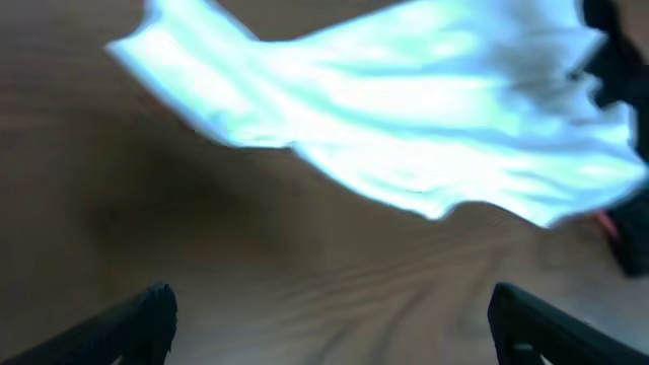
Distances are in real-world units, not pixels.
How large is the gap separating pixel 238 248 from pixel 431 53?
1.081 ft

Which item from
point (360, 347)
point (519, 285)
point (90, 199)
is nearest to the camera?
point (90, 199)

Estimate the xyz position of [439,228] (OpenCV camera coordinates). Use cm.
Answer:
(10.7, 4.4, 31.3)

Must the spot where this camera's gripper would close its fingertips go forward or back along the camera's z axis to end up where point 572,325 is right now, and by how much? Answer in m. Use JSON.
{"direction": "back", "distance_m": 0.029}

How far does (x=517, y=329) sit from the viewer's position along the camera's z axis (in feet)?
0.263

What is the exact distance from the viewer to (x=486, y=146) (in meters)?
0.386

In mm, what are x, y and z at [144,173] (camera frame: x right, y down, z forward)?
(-124, -6, 223)

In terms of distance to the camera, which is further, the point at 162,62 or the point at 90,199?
the point at 162,62

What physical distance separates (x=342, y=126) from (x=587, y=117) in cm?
39.1

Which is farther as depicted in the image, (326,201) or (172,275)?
(326,201)

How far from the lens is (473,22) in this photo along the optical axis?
446 millimetres

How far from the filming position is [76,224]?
0.647ft

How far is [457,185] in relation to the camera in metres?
0.344

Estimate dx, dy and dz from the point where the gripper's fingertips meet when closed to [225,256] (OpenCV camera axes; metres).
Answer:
(-0.069, 0.017, 0.131)

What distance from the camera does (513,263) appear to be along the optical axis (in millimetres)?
338

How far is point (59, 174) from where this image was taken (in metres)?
0.202

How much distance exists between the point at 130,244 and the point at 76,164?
0.205 feet

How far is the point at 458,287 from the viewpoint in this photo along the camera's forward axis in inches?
11.74

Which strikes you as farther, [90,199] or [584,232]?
[584,232]

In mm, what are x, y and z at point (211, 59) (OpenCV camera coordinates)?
(-97, -104, 275)

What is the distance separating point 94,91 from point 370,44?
268 millimetres

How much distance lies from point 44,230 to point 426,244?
0.918 feet

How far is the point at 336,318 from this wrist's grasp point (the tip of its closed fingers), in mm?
161

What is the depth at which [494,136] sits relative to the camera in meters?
0.399

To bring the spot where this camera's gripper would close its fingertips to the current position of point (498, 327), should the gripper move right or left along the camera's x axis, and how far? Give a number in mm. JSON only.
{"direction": "right", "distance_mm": 48}

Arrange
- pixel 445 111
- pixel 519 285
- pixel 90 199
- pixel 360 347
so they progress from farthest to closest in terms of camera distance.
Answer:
pixel 445 111, pixel 519 285, pixel 360 347, pixel 90 199
